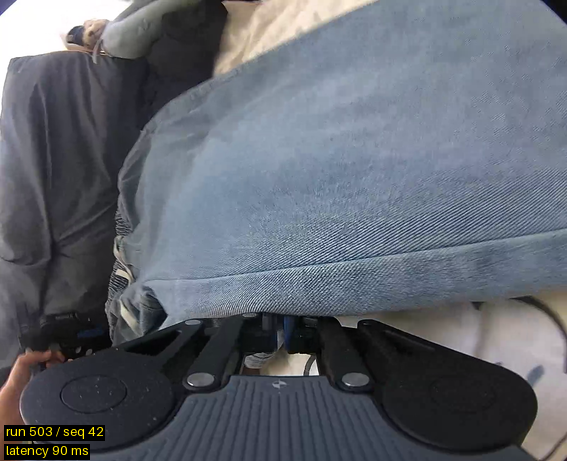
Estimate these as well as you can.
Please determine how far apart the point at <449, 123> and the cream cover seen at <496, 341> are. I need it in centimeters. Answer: 11.4 cm
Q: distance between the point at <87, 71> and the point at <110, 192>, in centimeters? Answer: Close to 28.3 cm.
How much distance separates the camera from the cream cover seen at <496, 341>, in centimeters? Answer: 8.5 cm, roughly.
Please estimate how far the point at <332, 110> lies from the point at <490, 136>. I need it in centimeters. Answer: About 11.0 cm.
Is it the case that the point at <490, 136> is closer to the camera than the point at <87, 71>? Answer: yes
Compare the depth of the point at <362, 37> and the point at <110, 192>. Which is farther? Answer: It's the point at <110, 192>.
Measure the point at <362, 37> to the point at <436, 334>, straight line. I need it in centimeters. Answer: Approximately 21.8 cm.
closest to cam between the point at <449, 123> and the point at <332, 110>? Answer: The point at <449, 123> is the nearer one.
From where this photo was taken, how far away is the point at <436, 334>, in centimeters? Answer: I'd estimate 10.8 cm.
